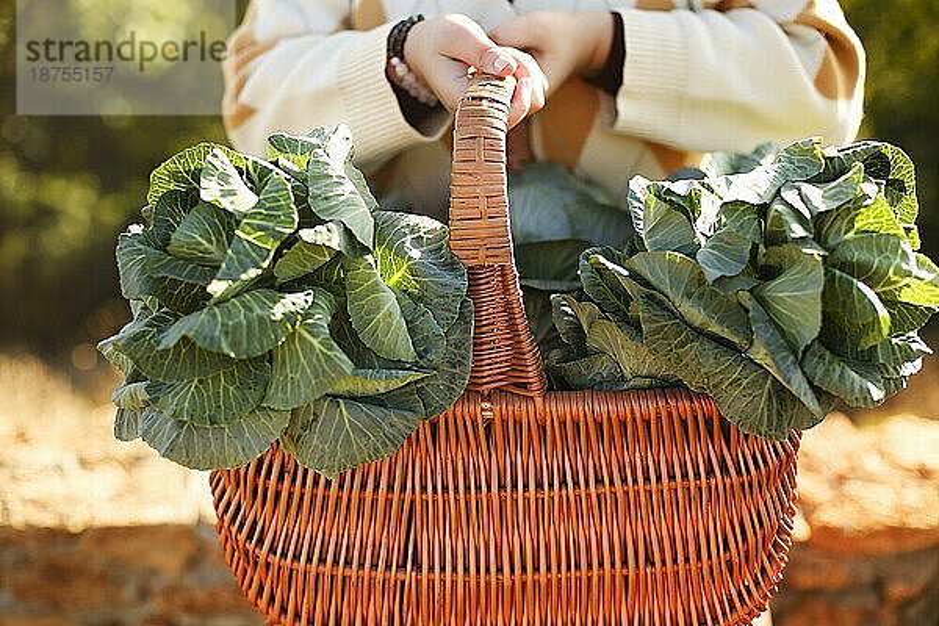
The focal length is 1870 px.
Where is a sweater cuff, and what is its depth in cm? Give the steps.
Pixel: (377, 102)
Edge pixels: (356, 43), (396, 152)
Apparent size = √((396 - 356)² + (152 - 43)²) = 116 px
Actual size ≈ 8.9 cm
Distance from the camera = focal length · actual size / apparent size = 1870 · 8.9 / 116 = 143.5 cm
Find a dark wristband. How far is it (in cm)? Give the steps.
Pixel: (401, 94)
Edge pixels: (398, 22), (417, 129)
Apparent size = √((417 - 398)² + (129 - 22)²) = 109 px
Actual size ≈ 8.3 cm
Distance from the camera = focal length · actual size / apparent size = 1870 · 8.3 / 109 = 142.4 cm
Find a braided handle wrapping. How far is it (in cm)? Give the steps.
Pixel: (490, 244)
Edge pixels: (474, 79), (506, 388)
Apparent size = √((506 - 474)² + (388 - 79)²) = 311 px
Actual size ≈ 19.9 cm
Distance from the camera = focal length · actual size / apparent size = 1870 · 19.9 / 311 = 119.7 cm
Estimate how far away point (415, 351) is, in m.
1.172
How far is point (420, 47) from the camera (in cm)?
135.1
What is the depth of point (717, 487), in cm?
122.8
